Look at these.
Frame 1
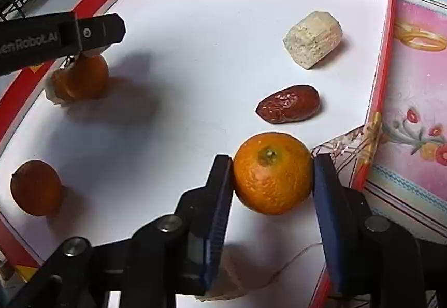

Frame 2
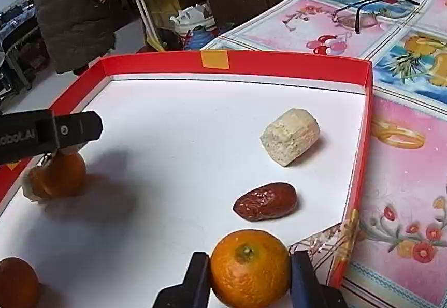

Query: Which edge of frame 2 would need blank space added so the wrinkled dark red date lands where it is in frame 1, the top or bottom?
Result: bottom
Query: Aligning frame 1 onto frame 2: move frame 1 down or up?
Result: down
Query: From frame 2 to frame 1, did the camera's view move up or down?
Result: down
